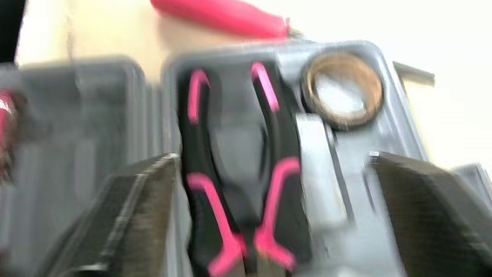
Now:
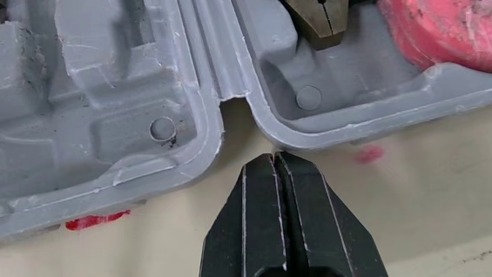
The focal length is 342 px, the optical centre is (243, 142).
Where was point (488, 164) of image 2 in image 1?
out of view
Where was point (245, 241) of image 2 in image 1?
on the gripper
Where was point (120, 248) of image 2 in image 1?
out of view
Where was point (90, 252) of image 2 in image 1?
out of view
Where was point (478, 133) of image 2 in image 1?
out of view
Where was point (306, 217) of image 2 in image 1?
on the gripper
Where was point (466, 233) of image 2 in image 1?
out of view
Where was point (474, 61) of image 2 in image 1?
out of view
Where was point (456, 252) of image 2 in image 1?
out of view
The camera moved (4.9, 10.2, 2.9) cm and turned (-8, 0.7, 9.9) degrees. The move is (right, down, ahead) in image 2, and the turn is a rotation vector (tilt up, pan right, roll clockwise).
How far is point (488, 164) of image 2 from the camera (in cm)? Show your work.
Same point in image 1: out of view, so can't triangulate
Estimated depth ~ 10.2 cm
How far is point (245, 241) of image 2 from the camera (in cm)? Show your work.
Same point in image 1: it moves with the camera, so can't triangulate
Estimated depth ~ 6.1 cm
